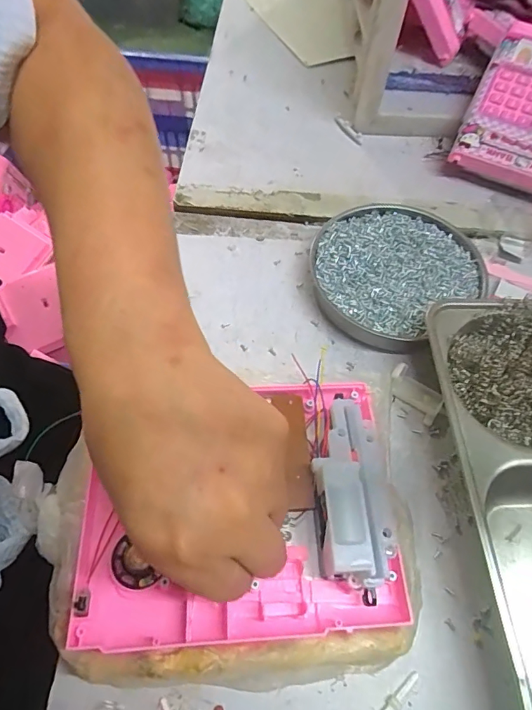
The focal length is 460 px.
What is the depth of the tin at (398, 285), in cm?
37.0
